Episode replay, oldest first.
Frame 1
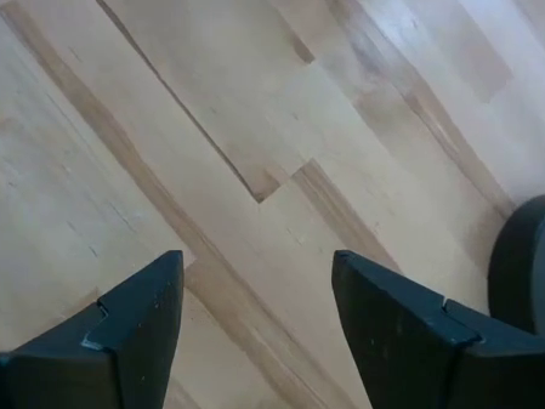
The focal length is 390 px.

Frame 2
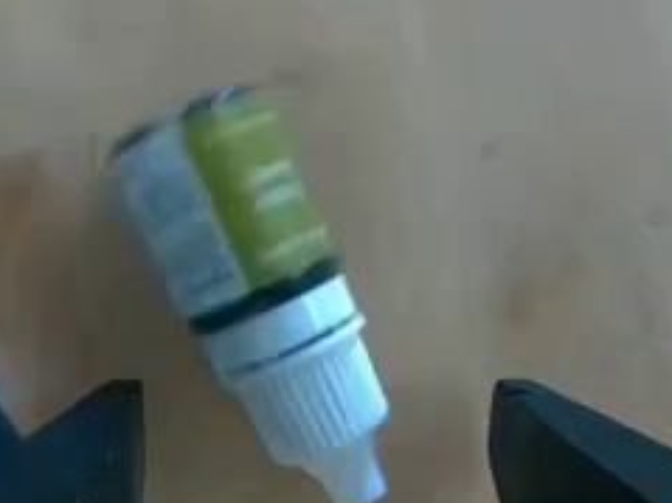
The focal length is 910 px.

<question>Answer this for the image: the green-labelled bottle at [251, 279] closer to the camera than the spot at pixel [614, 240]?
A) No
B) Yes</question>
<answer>B</answer>
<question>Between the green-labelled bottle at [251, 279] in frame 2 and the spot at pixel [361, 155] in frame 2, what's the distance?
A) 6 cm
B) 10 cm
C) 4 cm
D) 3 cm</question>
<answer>D</answer>
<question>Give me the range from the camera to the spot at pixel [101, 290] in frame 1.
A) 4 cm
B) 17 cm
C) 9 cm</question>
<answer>B</answer>
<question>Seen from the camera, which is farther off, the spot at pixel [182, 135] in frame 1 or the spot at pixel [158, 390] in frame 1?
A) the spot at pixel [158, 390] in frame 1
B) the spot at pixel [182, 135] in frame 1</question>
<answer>B</answer>
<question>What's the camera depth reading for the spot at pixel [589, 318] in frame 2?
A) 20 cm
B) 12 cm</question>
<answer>B</answer>
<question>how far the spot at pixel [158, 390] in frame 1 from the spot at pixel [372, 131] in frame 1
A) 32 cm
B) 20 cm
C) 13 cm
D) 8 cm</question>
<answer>B</answer>
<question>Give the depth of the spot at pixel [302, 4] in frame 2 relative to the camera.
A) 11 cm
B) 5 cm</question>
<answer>A</answer>
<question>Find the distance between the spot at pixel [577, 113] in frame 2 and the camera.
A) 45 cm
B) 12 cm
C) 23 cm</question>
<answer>B</answer>
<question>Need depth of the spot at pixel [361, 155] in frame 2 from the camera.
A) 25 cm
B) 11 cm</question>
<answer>B</answer>
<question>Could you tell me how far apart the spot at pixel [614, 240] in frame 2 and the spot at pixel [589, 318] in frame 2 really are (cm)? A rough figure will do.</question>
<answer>1 cm</answer>
